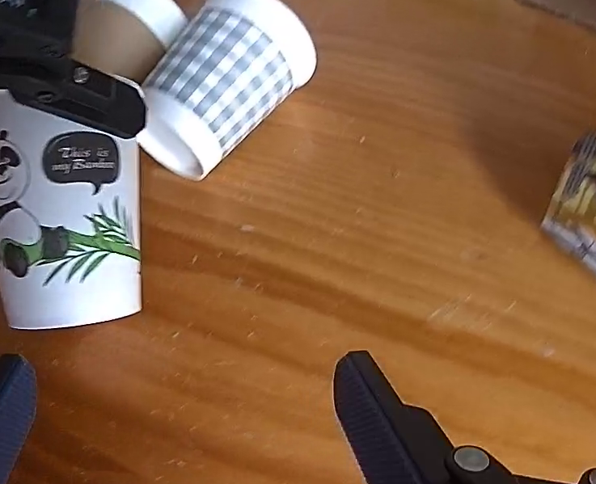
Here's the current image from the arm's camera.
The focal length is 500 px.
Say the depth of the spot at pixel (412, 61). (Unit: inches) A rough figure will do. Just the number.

12

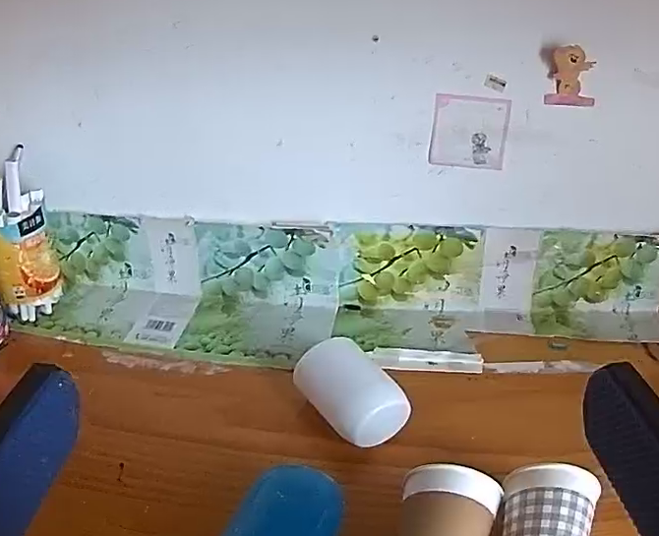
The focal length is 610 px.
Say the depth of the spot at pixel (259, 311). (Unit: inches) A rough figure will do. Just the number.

26

